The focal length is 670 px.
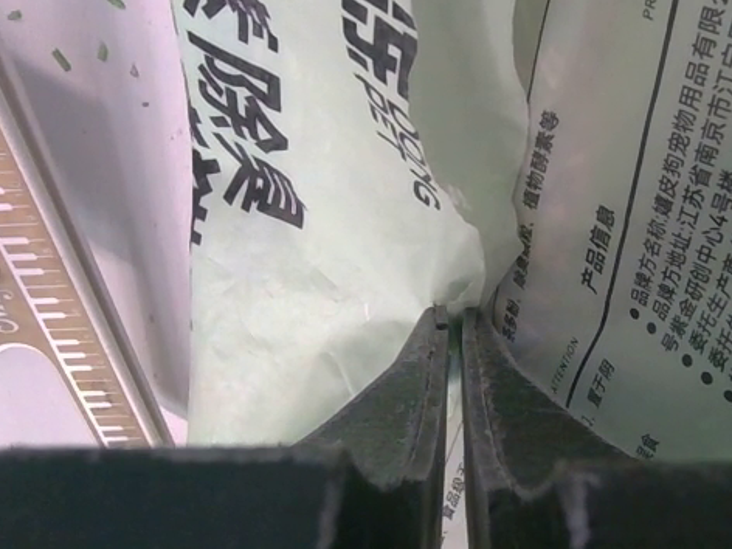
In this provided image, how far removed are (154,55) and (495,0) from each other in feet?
0.318

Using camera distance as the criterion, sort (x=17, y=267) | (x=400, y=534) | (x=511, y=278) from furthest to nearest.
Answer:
(x=17, y=267) > (x=511, y=278) > (x=400, y=534)

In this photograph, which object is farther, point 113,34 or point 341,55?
point 113,34

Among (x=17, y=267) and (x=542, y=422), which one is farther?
(x=17, y=267)

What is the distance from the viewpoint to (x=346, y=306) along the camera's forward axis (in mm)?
155

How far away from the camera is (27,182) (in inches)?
6.48

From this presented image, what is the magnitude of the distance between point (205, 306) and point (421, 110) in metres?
0.088

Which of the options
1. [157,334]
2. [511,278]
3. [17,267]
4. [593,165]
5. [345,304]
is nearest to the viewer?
[593,165]

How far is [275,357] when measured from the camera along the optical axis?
6.92 inches

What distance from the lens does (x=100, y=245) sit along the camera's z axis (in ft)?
0.721

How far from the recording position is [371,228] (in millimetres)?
137

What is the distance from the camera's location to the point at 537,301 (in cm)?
12.8

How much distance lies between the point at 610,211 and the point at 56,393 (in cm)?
24.3

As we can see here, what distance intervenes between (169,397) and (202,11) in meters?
0.145

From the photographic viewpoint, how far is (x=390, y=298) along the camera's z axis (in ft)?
0.475

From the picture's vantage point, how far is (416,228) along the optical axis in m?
0.130

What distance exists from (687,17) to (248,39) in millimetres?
80

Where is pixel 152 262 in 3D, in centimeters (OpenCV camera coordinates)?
(-6.2, -0.4, 20.9)

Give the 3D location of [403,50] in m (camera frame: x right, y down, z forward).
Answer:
(0.006, -0.037, 0.110)

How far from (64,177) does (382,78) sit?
0.134 metres

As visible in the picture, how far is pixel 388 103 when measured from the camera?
0.386 feet

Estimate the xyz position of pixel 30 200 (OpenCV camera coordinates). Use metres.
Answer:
(-0.077, -0.017, 0.167)

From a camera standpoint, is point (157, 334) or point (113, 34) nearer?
point (113, 34)
